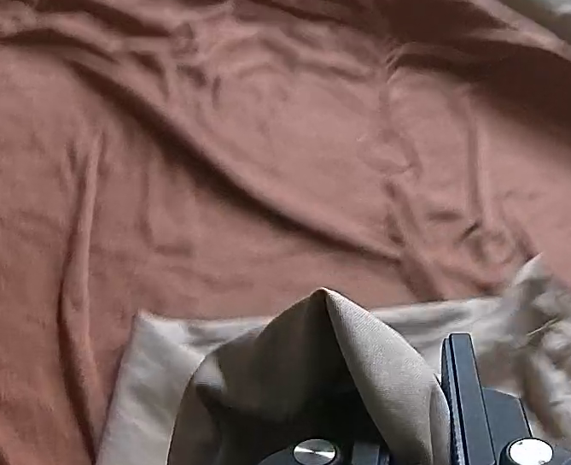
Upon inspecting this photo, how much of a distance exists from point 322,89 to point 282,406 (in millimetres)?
435

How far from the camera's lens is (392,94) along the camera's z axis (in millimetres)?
541

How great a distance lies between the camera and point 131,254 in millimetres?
313

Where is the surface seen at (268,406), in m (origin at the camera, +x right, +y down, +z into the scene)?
(-0.005, 0.036, 0.107)

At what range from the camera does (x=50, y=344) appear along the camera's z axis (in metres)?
0.256

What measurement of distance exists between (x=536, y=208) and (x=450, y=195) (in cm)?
11.5

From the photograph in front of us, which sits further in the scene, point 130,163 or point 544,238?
point 544,238

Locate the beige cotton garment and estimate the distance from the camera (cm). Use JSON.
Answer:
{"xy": [326, 347], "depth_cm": 10.5}

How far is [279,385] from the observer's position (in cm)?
10.7

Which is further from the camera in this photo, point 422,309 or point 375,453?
point 422,309

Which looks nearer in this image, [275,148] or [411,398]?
[411,398]

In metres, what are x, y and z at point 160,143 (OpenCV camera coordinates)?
(-0.094, -0.064, 0.380)

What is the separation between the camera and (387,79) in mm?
559

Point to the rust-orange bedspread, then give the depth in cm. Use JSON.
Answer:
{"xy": [70, 97], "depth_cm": 38.1}

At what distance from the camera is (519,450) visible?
0.234 feet

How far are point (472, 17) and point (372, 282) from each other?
0.449 metres

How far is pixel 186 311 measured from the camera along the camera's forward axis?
300mm

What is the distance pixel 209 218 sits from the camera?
35.2cm

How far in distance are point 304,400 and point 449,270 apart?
1.038 feet
